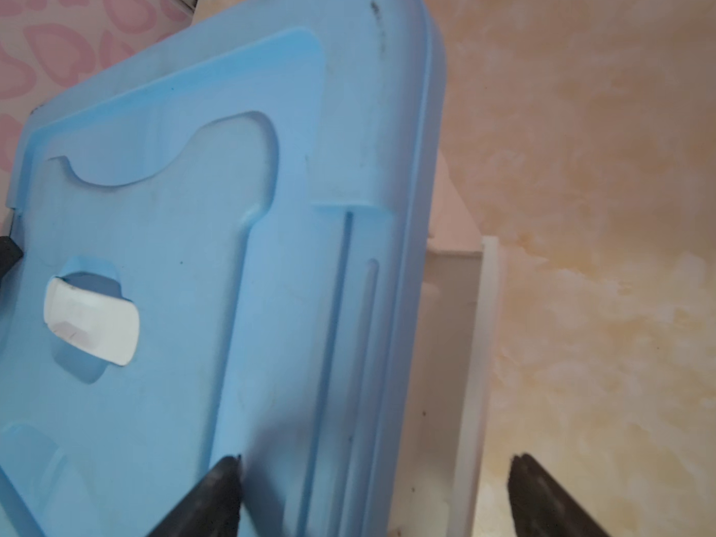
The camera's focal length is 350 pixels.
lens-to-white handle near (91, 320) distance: 0.16 m
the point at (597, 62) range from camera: 0.22 m
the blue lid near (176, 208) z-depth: 0.13 m
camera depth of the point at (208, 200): 0.12 m
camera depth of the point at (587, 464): 0.19 m
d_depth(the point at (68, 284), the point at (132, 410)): 0.04 m
